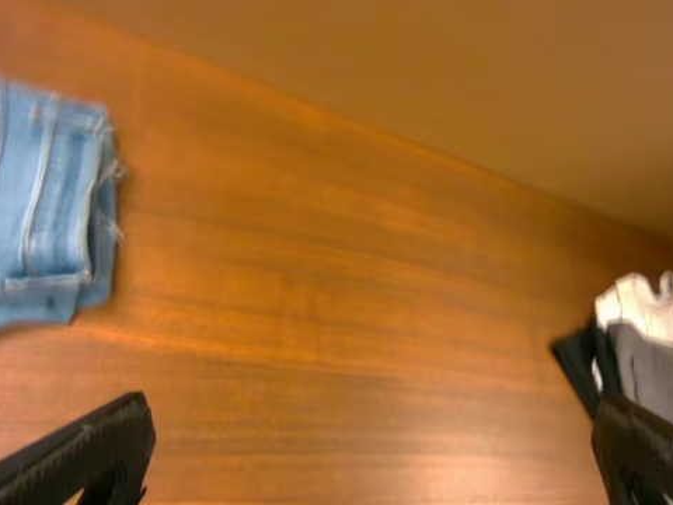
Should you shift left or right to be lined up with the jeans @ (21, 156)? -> left
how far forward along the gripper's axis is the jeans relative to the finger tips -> approximately 284 mm
